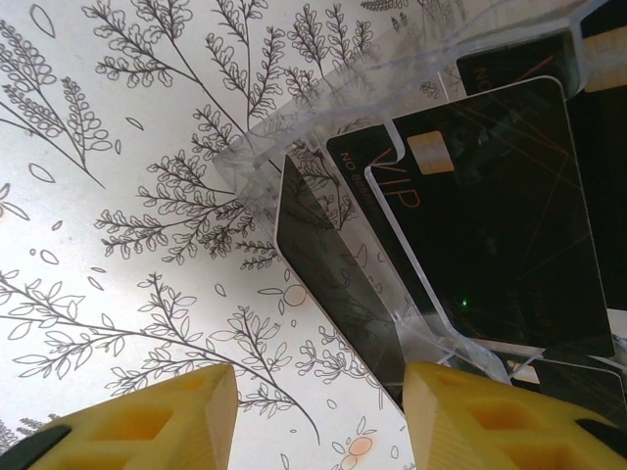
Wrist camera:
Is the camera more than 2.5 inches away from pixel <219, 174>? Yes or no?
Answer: yes
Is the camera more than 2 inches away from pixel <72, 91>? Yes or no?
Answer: yes
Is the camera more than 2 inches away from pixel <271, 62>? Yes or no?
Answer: yes
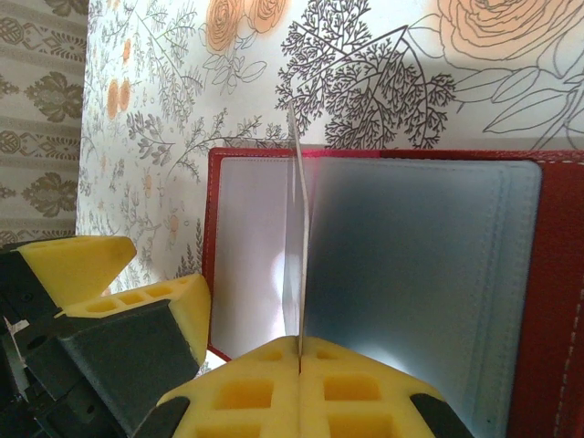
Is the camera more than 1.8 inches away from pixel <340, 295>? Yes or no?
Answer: yes
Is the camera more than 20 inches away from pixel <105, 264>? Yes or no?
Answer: no
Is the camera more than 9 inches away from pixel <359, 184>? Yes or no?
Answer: no
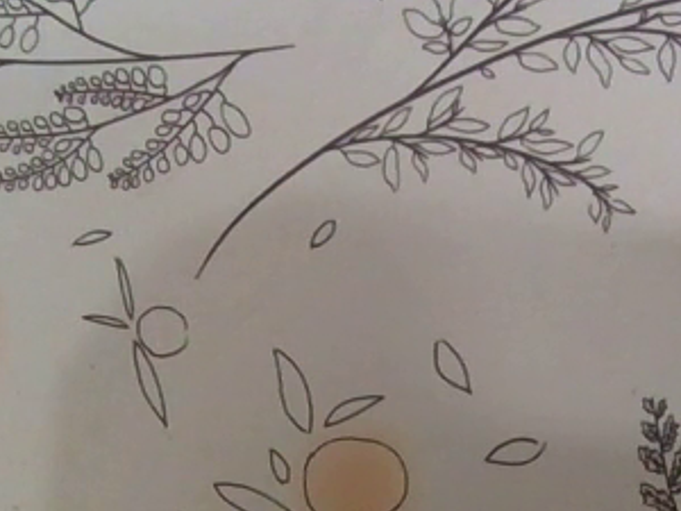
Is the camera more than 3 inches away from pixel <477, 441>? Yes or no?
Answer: yes
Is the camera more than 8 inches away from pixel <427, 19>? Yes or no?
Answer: no
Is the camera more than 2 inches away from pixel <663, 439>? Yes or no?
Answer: yes
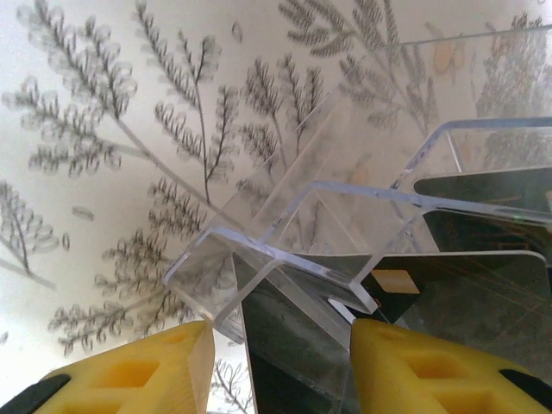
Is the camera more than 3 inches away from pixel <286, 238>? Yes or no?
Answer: yes
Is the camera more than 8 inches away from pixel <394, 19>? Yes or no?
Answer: no
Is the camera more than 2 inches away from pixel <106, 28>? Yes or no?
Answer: yes
